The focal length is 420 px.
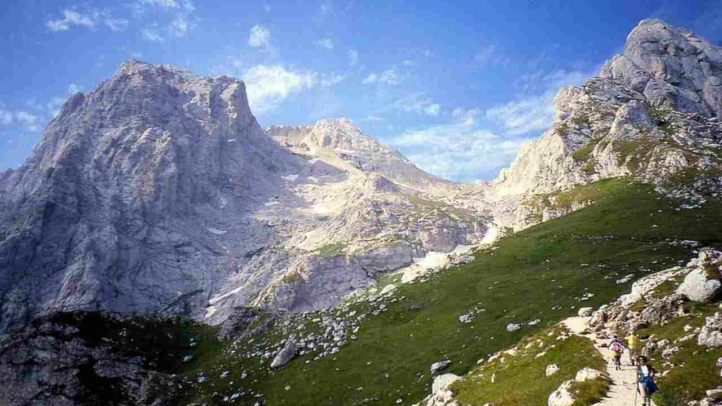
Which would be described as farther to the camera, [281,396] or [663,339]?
[281,396]

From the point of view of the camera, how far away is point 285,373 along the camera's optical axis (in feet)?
260

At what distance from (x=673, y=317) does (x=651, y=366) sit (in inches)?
360

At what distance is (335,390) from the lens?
6644 cm

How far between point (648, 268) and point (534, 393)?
5660cm

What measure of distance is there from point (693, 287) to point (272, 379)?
6759 cm

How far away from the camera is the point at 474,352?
197 feet

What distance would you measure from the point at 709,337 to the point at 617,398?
7.32 meters

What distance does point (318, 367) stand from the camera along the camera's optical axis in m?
76.9

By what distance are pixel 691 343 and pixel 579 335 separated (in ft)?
34.4

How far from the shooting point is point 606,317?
38.3 m

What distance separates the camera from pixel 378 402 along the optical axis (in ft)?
187

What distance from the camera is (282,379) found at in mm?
77500

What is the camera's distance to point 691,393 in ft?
73.9

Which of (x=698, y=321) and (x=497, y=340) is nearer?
(x=698, y=321)

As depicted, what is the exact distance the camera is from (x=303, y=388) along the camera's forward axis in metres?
70.6

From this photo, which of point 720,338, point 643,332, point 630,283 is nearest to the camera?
point 720,338

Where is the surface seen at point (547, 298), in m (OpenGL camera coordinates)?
(32.58, -16.61, -73.25)

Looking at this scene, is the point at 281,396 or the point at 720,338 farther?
the point at 281,396

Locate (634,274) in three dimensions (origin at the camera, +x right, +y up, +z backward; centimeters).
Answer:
(4654, -1225, -7138)

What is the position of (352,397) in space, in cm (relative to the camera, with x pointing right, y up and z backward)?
(-130, -2880, -6212)

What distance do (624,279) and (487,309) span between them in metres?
23.2

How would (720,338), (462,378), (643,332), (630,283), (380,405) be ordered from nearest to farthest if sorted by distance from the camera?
(720,338) < (643,332) < (462,378) < (380,405) < (630,283)
